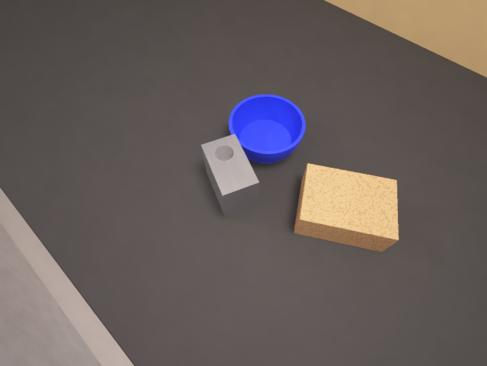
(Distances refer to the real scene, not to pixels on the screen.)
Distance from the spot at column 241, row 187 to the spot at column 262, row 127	16.9 cm
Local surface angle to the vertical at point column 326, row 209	90°
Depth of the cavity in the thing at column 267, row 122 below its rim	4.3 cm
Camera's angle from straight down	29°
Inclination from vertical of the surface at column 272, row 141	90°
